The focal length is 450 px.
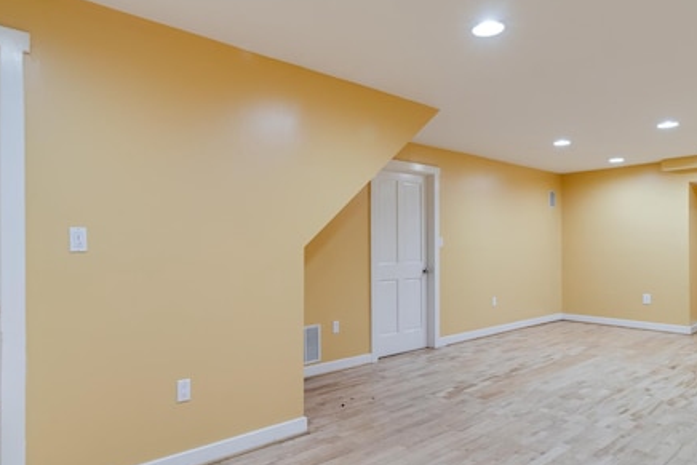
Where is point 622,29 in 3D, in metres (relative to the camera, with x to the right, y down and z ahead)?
(1.49, -1.10, 2.45)

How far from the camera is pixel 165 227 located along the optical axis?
2.46 meters

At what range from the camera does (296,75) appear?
2.99m

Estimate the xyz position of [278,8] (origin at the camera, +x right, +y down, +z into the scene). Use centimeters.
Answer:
(-34, -111, 231)

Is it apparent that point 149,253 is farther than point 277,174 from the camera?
No

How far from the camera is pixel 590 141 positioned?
5.03 meters

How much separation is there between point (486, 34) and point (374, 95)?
107cm

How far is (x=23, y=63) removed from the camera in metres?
2.09

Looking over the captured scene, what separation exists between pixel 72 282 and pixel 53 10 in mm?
1272

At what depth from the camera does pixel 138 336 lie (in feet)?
7.70

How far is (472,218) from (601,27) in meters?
3.52

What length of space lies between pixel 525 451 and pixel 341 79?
2731 mm

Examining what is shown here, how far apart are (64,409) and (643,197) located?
718cm

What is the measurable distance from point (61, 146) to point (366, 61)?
1798 mm

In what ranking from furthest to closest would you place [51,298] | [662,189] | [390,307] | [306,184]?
[662,189] → [390,307] → [306,184] → [51,298]

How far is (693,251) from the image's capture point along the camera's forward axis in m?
6.05

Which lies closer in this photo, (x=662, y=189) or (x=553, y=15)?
(x=553, y=15)

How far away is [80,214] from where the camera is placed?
87.1 inches

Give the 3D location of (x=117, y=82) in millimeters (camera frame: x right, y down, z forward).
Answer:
(-1163, -753, 2342)

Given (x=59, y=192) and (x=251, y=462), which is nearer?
(x=59, y=192)

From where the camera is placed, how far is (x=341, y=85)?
3.23m

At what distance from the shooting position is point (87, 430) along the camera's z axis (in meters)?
2.18

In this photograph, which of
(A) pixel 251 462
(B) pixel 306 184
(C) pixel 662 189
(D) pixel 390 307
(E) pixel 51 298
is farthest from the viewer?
(C) pixel 662 189
